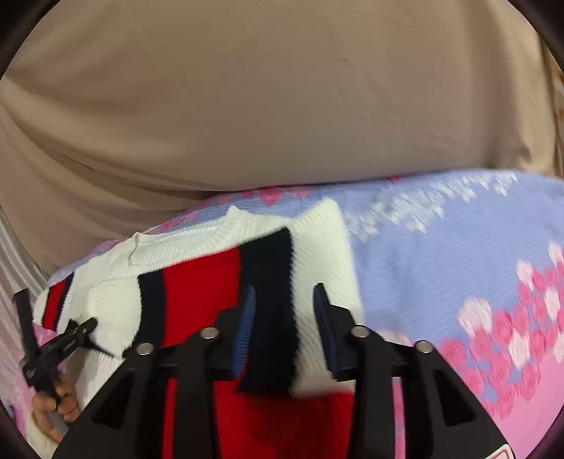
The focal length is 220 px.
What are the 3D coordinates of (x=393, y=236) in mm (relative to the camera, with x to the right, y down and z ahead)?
(135, 1, 248)

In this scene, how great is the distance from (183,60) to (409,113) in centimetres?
32.1

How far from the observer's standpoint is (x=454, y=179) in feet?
0.83

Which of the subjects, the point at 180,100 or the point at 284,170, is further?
the point at 284,170

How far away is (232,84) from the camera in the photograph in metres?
0.23

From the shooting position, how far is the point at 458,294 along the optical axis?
0.570ft

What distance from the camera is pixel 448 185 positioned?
25.4cm

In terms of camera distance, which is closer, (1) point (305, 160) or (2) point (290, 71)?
(2) point (290, 71)

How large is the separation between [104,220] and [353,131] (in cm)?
54.1

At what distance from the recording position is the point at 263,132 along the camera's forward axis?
28.6cm

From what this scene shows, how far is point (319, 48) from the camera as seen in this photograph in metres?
0.19

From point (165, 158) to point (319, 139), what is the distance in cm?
24.1

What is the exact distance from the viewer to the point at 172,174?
32.0cm

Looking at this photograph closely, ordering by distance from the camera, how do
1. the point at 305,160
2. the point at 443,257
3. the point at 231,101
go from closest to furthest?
the point at 443,257
the point at 231,101
the point at 305,160

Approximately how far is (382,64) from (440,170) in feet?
0.66

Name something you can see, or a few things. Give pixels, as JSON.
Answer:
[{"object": "sweater", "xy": [198, 278]}]

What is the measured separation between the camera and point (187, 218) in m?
0.38

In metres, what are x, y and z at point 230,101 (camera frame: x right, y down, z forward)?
(-0.073, -0.181, 0.249)
